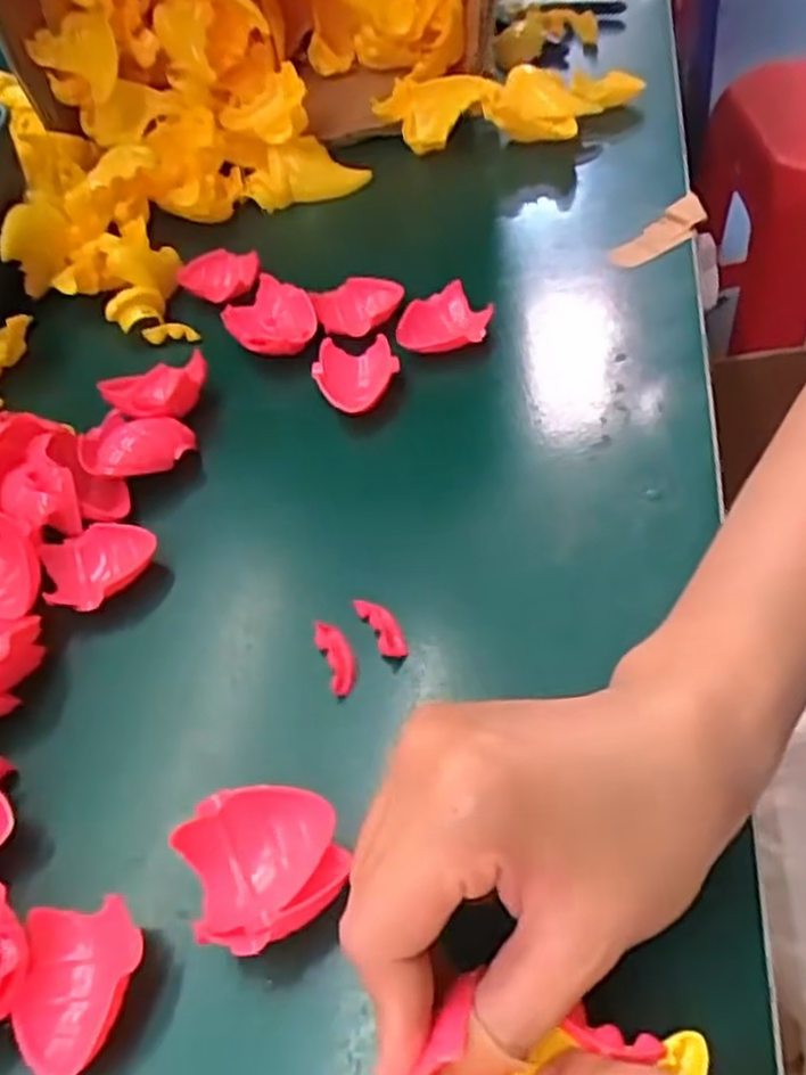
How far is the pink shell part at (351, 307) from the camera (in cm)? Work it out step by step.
Edges: (319, 323), (404, 288)
Actual span ≈ 4.6 cm
Span in pixels = √((404 - 319)² + (323 - 288)²) = 92 px
Focal length ≈ 860 px
Depth = focal length · actual span / span in pixels = 860 · 4.6 / 92 = 43.0 cm
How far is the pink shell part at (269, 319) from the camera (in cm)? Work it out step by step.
Edges: (258, 278), (315, 335)
Actual span ≈ 4.0 cm
Span in pixels = √((315 - 258)² + (335 - 278)²) = 81 px
Depth = focal length · actual span / span in pixels = 860 · 4.0 / 81 = 42.5 cm
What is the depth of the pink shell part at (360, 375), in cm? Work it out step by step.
Edges: (311, 371), (399, 371)
Actual span ≈ 4.1 cm
Span in pixels = 399 - 311 = 88 px
Depth = focal length · actual span / span in pixels = 860 · 4.1 / 88 = 40.1 cm
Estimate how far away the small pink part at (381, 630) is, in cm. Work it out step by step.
Edges: (364, 599), (400, 660)
Actual span ≈ 2.6 cm
Span in pixels = √((400 - 364)² + (660 - 599)²) = 71 px
Depth = focal length · actual span / span in pixels = 860 · 2.6 / 71 = 31.5 cm
